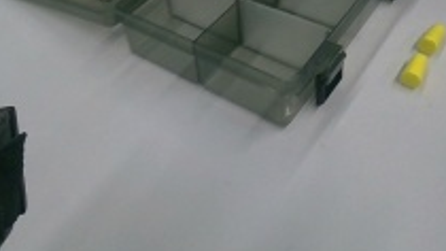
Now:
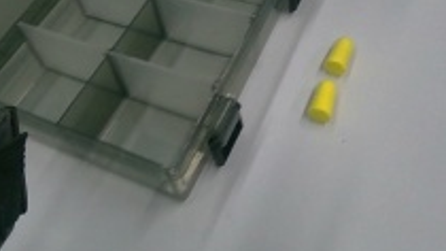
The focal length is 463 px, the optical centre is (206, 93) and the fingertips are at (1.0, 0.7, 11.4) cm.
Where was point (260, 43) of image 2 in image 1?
[363, 17]
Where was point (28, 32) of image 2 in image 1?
out of view
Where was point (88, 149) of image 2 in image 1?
[212, 69]
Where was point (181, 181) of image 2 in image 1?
[289, 107]
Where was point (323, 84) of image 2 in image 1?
[416, 58]
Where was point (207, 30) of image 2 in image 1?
[316, 2]
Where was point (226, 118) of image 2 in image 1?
[332, 62]
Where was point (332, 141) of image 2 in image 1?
[419, 104]
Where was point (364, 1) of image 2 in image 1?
out of view
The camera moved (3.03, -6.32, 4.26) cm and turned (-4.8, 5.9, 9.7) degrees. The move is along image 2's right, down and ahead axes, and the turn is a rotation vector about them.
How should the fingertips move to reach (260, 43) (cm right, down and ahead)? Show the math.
Same point in image 1: (363, 17)
Lens distortion: small
Corrected for the turn = (363, 17) rotated by (4.8, -5.9, -9.7) degrees = (296, -42)
Shift in y = -42 - 43 = -85 px
Pixels from centre = -42 - 93 = -135 px
Depth = (focal length * move down - pixels from centre * move ahead) / shift = (463 * (-6.32) - (-135) * 4.26) / (-85) = (-2926.16 - (-575.1)) / (-85) = -2351.06 / (-85) = 27.7 cm
Right of the camera = (x - centre x) * depth / focal length = (260 - 206) * 27.7 / 463 = 3.2 cm
Down from the camera = (y - centre y) * depth / focal length = (43 - 93) * 27.7 / 463 = -3.0 cm
Offset = (right, down, depth) - fingertips = (3.2, -3.0, 27.7) - (1.0, 0.7, 11.4) = (2.2, -3.7, 16.3) cm
Is that point where the fingertips would close? no
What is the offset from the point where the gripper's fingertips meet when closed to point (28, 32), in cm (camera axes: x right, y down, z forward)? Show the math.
Same point in image 1: out of view, so can't triangulate
Depth ≈ 26.8 cm
Right of the camera = (x - centre x) * depth / focal length = (28 - 206) * 26.8 / 463 = -10.3 cm
Down from the camera = (y - centre y) * depth / focal length = (32 - 93) * 26.8 / 463 = -3.5 cm
Offset = (right, down, depth) - fingertips = (-10.3, -3.5, 26.8) - (1.0, 0.7, 11.4) = (-11.3, -4.2, 15.4) cm
Is that point where the fingertips would close? no
